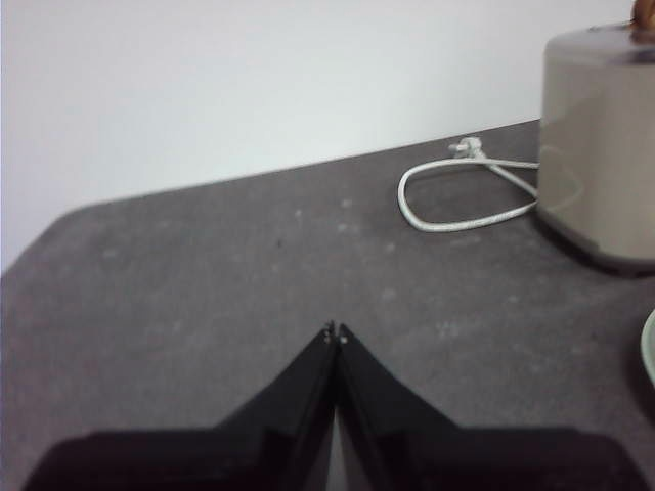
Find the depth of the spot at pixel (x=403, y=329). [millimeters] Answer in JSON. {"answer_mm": 368}
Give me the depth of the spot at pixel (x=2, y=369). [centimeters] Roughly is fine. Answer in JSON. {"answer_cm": 40}
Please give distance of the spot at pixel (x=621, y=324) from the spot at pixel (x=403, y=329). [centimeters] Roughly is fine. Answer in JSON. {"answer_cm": 16}
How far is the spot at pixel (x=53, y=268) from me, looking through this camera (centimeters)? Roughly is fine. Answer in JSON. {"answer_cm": 56}
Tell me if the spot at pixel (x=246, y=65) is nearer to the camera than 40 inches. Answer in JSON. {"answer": true}
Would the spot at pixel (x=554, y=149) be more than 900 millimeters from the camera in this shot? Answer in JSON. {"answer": false}
